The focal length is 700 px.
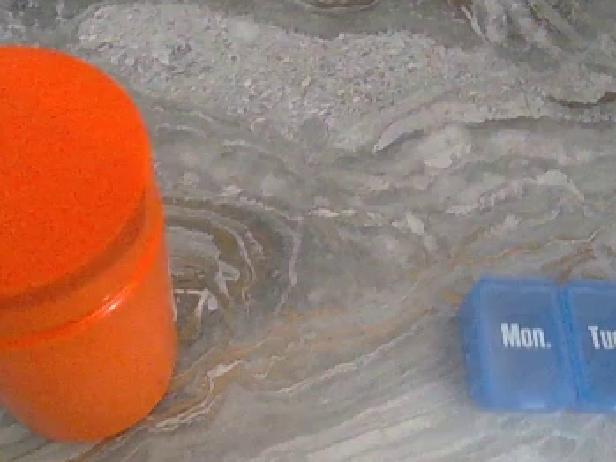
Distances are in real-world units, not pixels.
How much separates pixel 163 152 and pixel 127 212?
0.14 metres

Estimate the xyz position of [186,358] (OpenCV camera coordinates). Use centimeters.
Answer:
(-3.7, 3.9, 21.3)

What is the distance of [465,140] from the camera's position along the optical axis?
0.27 metres

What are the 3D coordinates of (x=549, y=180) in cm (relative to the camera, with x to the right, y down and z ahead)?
(9.2, -1.9, 26.3)

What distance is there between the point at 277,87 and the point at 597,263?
0.14 metres

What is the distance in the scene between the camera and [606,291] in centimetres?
21.8

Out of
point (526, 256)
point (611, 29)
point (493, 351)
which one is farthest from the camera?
point (611, 29)

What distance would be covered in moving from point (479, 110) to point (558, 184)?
42 millimetres

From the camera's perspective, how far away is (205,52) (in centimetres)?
27.1

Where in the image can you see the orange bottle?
[6, 253]

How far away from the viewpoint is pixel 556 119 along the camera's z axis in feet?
0.91

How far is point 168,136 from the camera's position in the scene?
0.25m

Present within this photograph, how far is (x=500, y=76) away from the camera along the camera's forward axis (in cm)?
28.4

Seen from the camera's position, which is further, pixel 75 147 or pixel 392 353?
pixel 392 353

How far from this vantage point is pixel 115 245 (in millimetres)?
114

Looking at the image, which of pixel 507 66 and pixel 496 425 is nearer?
pixel 496 425

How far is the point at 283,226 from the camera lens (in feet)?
0.78

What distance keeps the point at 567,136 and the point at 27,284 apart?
0.23 meters
